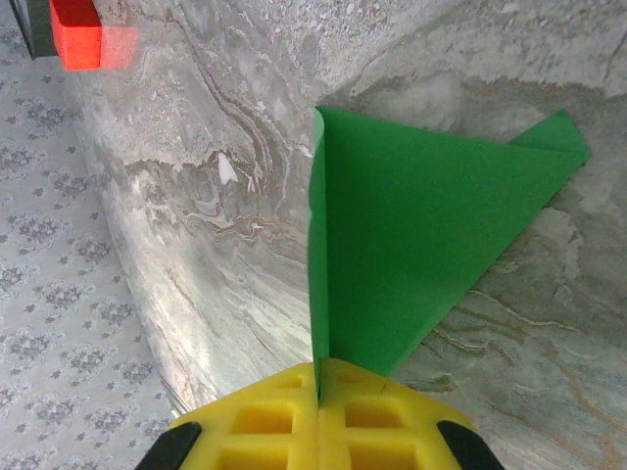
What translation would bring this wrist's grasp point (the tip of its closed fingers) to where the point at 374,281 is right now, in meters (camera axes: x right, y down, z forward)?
(0.019, -0.020, 0.034)

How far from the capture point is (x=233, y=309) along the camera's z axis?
0.273 metres

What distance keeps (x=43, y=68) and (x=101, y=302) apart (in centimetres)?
39.4

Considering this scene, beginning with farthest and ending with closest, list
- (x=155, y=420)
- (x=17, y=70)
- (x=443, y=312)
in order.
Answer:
(x=155, y=420) → (x=17, y=70) → (x=443, y=312)

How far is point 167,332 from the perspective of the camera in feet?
1.665

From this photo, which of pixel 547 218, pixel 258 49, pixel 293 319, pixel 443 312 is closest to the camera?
pixel 547 218

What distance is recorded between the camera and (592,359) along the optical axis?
8.8 centimetres

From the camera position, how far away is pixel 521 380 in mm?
105

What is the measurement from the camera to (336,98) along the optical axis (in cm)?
12.8

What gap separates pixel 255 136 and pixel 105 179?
0.437 meters

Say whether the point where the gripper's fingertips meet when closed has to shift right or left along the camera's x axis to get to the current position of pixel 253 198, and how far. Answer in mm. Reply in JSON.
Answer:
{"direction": "left", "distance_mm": 33}

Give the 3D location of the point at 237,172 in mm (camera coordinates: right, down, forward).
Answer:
(-41, -33, 203)

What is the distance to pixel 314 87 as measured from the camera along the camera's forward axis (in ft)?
0.442

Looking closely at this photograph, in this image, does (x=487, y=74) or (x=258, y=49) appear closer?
(x=487, y=74)

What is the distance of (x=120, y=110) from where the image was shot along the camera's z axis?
356mm

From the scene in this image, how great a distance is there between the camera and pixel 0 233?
0.577 m

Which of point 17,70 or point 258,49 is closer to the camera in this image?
point 258,49

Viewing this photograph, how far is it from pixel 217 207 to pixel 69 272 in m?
0.526

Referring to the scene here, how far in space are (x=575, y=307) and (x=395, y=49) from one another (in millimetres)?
80

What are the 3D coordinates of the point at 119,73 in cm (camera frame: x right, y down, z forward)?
(-16.7, -13.8, 32.3)

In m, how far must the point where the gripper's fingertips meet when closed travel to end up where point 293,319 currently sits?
0.111

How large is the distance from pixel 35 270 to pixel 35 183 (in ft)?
0.455

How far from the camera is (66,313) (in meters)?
0.623

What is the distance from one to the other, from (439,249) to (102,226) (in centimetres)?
68.1

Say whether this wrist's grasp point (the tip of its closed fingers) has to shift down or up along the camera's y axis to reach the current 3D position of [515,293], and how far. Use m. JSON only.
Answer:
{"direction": "up", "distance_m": 0.020}

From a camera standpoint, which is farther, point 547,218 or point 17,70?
point 17,70

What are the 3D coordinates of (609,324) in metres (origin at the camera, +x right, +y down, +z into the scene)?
(0.065, 0.020, 0.083)
